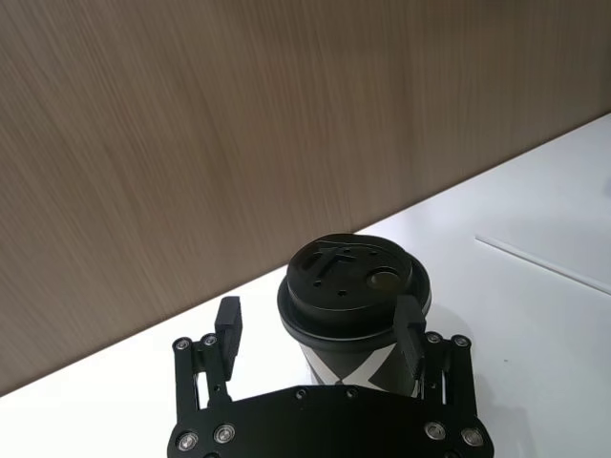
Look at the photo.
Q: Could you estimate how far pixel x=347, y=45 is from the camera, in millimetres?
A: Around 363 millimetres.
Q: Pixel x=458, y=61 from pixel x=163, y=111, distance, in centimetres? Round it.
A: Around 33 centimetres.
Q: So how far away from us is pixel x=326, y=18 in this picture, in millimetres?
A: Around 345 millimetres.
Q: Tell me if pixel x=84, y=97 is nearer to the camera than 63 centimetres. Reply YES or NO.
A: YES.
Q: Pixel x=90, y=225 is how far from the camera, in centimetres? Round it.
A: Around 32 centimetres.
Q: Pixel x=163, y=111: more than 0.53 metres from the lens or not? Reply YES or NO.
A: NO.
